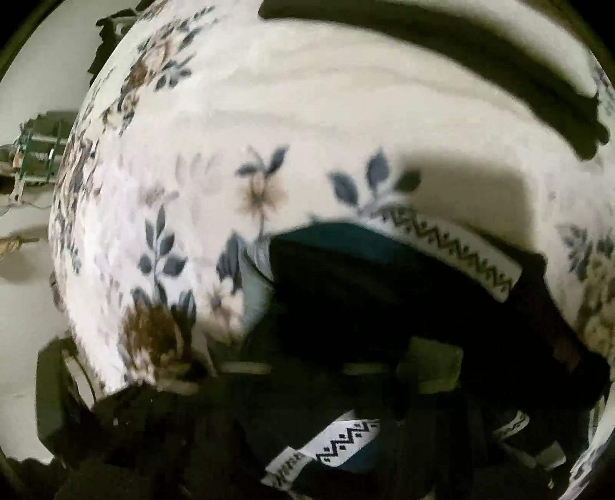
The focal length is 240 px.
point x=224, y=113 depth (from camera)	5.7 inches
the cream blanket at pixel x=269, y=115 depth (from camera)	5.4 inches
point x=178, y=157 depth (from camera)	6.2 inches
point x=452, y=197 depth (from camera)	4.5 inches
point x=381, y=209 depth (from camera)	5.0 inches
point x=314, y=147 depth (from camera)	5.2 inches
